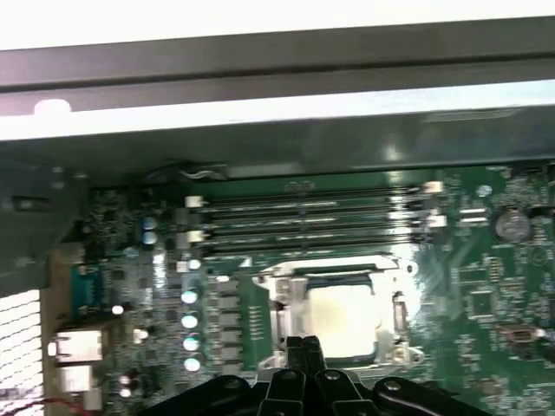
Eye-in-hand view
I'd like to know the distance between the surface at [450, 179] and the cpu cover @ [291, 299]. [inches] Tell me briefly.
5.0 inches
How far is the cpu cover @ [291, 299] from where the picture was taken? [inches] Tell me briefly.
Somewhere near 8.3 inches.
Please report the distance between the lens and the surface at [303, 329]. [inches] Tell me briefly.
Estimated at 8.2 inches.
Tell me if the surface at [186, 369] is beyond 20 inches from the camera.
no
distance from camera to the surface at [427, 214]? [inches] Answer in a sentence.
It's about 8.1 inches away.
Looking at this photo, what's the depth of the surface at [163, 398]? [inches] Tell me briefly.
8.4 inches or so.
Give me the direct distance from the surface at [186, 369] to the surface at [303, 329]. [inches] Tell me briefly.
~3.1 inches
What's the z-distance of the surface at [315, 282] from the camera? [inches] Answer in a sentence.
That's 8.3 inches.
